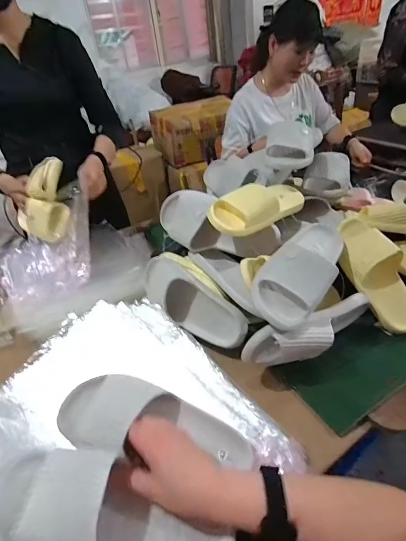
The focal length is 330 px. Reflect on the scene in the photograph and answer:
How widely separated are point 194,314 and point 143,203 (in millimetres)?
2126

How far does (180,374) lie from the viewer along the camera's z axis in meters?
0.553

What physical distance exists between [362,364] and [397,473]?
0.812m

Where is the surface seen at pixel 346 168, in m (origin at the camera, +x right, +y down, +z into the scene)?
(0.385, -0.273, 0.873)

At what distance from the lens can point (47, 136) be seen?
1.082 m

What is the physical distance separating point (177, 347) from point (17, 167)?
86.0 centimetres

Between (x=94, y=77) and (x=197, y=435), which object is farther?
(x=94, y=77)

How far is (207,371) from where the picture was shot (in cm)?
56.5

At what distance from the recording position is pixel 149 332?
614 mm

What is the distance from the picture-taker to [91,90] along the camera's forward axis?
3.583 ft

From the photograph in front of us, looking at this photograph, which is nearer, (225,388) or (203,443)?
(203,443)

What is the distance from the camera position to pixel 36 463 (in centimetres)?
37.0

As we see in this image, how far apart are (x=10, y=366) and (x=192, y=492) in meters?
0.557

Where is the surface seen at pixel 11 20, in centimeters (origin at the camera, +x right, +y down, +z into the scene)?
(-52.6, -68.9, 92.2)

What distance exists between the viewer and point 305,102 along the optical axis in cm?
155.2

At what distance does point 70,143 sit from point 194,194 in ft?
2.036

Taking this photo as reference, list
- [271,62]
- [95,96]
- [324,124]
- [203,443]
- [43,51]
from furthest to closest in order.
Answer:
[324,124], [271,62], [95,96], [43,51], [203,443]

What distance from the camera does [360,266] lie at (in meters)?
0.658

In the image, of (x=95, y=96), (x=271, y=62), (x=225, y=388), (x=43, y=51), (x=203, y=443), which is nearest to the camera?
(x=203, y=443)

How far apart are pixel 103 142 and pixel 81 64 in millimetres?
266

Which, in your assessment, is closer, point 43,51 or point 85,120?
point 43,51

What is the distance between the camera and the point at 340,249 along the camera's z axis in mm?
672

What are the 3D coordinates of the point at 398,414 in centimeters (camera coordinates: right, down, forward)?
(31.8, 23.4, 52.6)
